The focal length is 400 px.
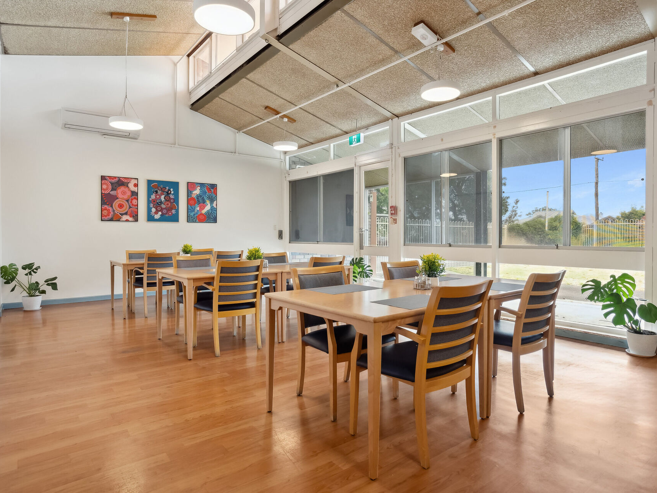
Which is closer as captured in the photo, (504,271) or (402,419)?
(402,419)

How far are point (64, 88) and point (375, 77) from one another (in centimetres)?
530

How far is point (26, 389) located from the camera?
311 centimetres

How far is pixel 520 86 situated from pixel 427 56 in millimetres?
1234

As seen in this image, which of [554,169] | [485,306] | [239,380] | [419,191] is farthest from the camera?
[419,191]

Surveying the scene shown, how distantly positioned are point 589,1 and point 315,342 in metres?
3.90

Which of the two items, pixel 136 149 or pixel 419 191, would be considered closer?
pixel 419 191

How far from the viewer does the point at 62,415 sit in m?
2.65

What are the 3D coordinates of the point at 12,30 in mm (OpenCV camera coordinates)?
(-4250, -2915, 5559)

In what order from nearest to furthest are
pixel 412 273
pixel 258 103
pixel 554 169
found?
pixel 412 273
pixel 554 169
pixel 258 103

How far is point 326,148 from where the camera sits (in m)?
8.48

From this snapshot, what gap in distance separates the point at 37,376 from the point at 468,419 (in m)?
3.41

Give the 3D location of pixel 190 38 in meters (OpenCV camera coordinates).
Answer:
(-2.39, -3.60, 7.05)

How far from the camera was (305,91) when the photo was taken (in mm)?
6648

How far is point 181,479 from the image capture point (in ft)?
6.33

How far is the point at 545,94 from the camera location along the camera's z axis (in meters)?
4.79

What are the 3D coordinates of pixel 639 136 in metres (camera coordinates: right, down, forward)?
(3.20, -1.13, 4.04)

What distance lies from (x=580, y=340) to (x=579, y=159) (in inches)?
80.0

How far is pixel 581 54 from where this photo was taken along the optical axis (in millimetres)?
4327

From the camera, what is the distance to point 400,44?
4.89m

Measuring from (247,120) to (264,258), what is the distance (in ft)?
12.7

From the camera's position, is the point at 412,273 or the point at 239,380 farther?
the point at 412,273

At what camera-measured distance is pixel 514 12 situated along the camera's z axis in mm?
3968
